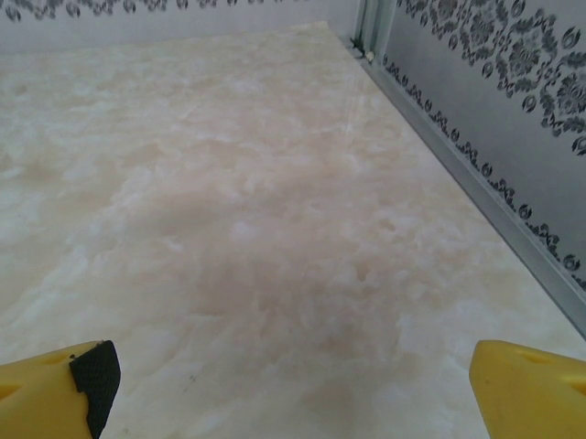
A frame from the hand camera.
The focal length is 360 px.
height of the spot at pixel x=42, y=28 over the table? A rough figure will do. It's 24 millimetres up.
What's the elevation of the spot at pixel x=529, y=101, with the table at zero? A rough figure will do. It's 46 millimetres up.
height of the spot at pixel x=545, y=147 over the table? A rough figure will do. It's 25 millimetres up.
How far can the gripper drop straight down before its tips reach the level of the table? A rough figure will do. I'd estimate 117 millimetres.
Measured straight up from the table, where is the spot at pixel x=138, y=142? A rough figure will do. It's 0 millimetres up.
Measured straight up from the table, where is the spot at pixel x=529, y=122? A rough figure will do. Its height is 32 millimetres.
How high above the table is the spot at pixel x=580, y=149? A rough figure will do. Its height is 41 millimetres.
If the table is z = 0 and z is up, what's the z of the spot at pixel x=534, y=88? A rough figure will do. It's 56 millimetres up.
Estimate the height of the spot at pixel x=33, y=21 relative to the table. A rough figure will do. It's 31 millimetres up.
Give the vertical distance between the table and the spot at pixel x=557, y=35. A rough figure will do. It's 96 millimetres up.
